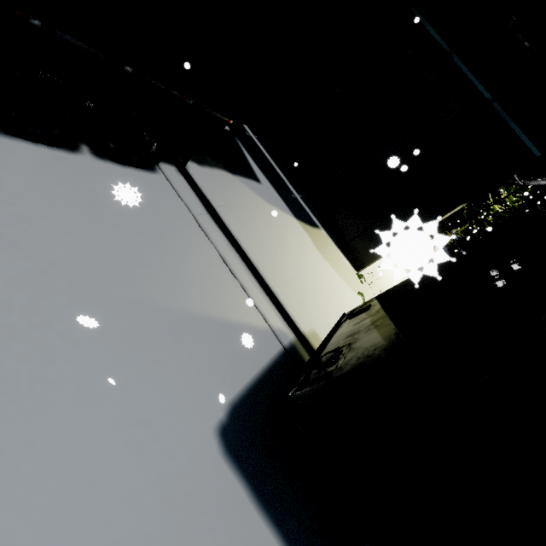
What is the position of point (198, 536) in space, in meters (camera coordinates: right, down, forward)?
(-0.75, 2.63, 2.73)

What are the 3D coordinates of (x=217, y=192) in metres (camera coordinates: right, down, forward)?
(-1.19, -1.72, 5.81)

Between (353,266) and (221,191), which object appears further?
(353,266)

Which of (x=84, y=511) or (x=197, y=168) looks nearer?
(x=84, y=511)

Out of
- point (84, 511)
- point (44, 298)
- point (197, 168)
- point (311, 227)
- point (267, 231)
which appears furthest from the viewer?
point (311, 227)

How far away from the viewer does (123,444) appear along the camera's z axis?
8.95ft

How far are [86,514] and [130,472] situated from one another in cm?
41

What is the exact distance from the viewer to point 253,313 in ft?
16.3

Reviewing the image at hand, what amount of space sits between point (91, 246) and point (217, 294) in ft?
6.30

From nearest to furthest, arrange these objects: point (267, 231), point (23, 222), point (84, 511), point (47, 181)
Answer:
point (84, 511) → point (23, 222) → point (47, 181) → point (267, 231)

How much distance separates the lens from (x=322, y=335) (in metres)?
5.56

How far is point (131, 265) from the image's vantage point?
12.6 feet

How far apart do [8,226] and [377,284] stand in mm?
9189

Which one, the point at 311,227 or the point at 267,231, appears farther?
the point at 311,227

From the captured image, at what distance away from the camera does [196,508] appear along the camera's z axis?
2.84 metres

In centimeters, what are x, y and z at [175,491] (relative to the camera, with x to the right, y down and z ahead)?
(-100, 224, 279)

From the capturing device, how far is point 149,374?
3.23 meters

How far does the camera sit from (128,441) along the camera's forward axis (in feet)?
9.06

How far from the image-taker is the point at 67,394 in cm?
264

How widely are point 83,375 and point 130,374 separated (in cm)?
45

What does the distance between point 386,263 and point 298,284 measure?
17.1 ft

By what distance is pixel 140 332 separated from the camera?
3438 millimetres

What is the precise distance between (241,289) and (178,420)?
7.95 ft
